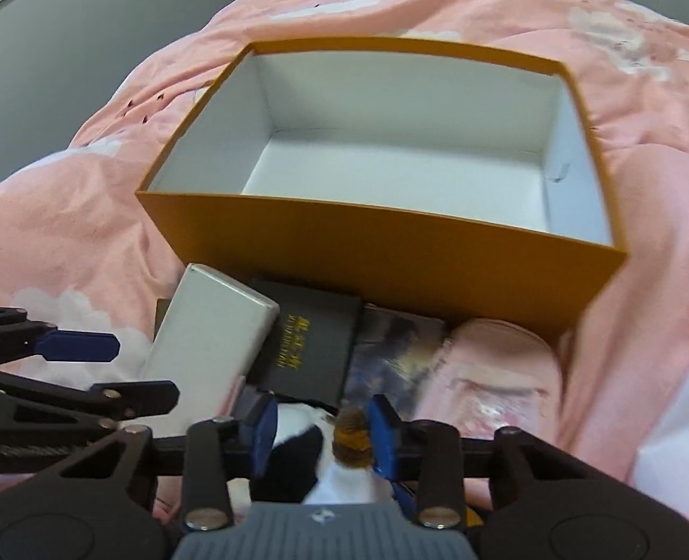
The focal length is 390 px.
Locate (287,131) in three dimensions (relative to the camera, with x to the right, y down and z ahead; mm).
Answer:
(-60, -162, 413)

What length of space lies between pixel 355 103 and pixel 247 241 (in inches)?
8.20

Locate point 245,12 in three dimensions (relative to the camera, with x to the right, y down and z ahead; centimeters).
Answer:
(-19.5, -56.0, 67.5)

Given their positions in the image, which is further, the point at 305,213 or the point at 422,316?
the point at 422,316

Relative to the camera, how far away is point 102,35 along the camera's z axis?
41.74 inches

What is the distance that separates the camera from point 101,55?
109.3 cm

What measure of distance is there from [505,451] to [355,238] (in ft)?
0.501

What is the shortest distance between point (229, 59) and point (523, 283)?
484 mm

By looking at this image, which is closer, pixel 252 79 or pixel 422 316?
pixel 422 316

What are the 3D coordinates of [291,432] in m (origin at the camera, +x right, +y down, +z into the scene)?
(-0.027, 0.079, 0.194)

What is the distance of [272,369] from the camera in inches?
9.69

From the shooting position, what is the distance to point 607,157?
31.0cm

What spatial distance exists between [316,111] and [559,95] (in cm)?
23.9

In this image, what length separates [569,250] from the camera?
7.02 inches

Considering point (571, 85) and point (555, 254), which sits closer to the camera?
point (555, 254)

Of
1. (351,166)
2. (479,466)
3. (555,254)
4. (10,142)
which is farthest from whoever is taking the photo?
(10,142)

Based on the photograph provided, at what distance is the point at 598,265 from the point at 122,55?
1.639 metres

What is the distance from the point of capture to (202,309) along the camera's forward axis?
0.783ft

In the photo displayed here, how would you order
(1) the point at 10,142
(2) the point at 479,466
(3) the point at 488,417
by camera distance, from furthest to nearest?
(1) the point at 10,142, (3) the point at 488,417, (2) the point at 479,466

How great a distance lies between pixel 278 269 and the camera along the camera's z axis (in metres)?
0.261

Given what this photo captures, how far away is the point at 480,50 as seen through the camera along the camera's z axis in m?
0.285

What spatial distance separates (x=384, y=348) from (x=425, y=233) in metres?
0.091

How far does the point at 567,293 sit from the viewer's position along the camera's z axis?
0.675 feet
